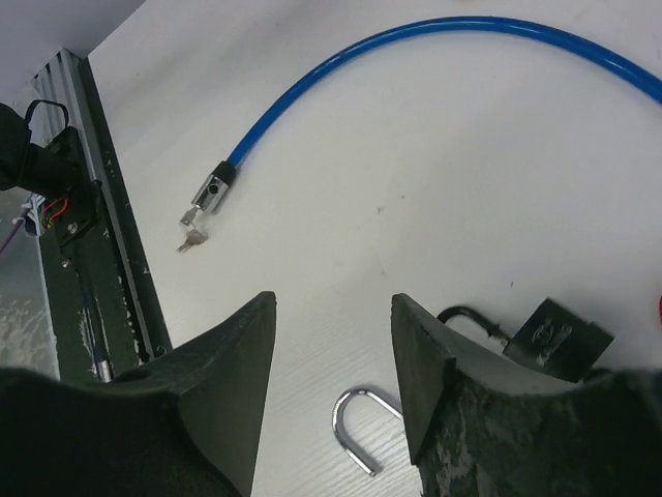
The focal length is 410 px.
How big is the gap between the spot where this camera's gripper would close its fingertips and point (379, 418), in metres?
0.218

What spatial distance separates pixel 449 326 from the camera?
32.7 centimetres

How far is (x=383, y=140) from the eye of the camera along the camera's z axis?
40.2 cm

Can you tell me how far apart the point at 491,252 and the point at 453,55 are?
0.205 metres

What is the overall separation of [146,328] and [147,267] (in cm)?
7.4

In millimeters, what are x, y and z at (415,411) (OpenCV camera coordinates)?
(22, 42, 108)

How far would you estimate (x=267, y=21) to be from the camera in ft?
1.709

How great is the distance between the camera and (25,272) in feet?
1.883

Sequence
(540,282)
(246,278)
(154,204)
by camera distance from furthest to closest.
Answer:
1. (154,204)
2. (246,278)
3. (540,282)

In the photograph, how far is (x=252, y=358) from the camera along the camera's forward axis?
0.110 metres

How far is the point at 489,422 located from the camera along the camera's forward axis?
0.056 meters

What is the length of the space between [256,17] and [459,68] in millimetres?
298

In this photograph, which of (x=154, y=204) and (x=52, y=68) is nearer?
(x=154, y=204)

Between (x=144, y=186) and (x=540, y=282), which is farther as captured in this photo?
(x=144, y=186)

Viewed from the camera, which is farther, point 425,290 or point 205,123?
point 205,123

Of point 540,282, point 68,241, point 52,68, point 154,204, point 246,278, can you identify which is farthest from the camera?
point 52,68

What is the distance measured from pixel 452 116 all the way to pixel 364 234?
0.138m

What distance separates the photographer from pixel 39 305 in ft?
1.765

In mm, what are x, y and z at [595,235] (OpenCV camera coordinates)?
(198, -13, 305)

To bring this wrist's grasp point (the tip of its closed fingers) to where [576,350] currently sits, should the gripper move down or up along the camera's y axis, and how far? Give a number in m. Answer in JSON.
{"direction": "down", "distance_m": 0.046}

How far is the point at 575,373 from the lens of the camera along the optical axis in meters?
0.262

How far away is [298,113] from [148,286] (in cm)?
27.1

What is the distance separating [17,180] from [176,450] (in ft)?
1.955

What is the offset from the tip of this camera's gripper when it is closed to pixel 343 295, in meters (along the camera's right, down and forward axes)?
(0.009, 0.020, 0.223)

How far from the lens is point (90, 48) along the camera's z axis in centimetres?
73.5

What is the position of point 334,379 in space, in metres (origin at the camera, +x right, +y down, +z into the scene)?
(0.000, 0.110, 0.354)

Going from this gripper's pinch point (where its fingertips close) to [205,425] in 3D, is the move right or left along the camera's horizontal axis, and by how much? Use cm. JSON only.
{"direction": "left", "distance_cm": 2.2}
